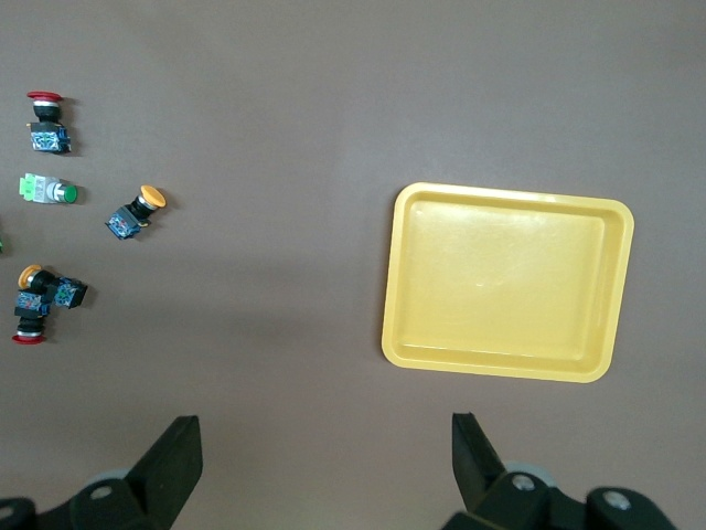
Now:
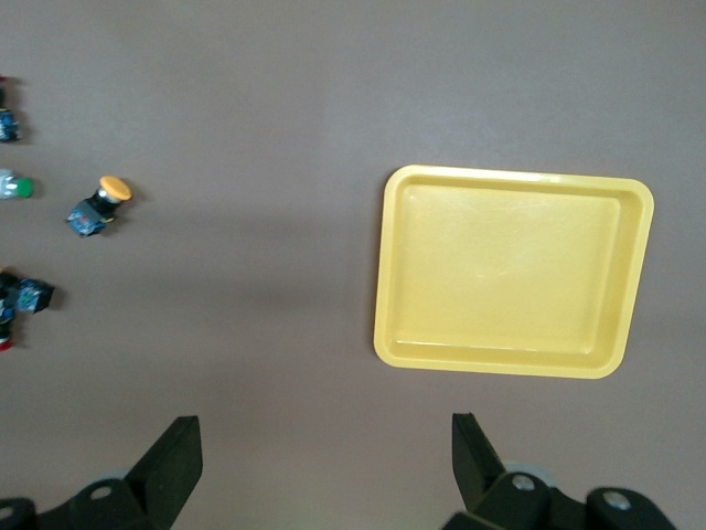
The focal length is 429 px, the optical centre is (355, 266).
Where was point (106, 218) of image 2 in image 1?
[142, 222]
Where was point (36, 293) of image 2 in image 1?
[73, 290]
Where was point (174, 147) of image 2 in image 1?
[207, 162]
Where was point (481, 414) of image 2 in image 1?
[481, 414]
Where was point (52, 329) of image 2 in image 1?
[82, 326]
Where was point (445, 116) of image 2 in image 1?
[449, 141]
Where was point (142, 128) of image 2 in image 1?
[180, 144]
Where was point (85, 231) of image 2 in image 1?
[123, 234]
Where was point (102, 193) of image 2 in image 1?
[141, 200]
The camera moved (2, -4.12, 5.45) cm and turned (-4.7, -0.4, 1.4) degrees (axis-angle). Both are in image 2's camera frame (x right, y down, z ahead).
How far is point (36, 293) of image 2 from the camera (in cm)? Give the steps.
Match in image 1: (73, 290)
Lens distortion: small
With the camera's turn undone = (73, 290) rotated by (4.7, 0.4, -1.4) degrees = (78, 262)
Shift in x = 78 - 36 = 42 px
Pixels from centre = 78 - 355 = -277 px
Depth = (focal length × move right - pixels from centre × move ahead) / shift = (429 × 2 - (-277) × 5.45) / 42 = (858 - (-1509.65)) / 42 = 2367.65 / 42 = 56.4 cm
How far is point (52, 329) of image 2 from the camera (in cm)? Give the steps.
Match in image 1: (82, 326)
Lens distortion: small
With the camera's turn undone = (82, 326) rotated by (4.7, 0.4, -1.4) degrees = (90, 297)
Shift in x = 90 - 52 = 38 px
Pixels from centre = 90 - 355 = -265 px
Depth = (focal length × move right - pixels from centre × move ahead) / shift = (429 × 2 - (-265) × 5.45) / 38 = (858 - (-1444.25)) / 38 = 2302.25 / 38 = 60.6 cm
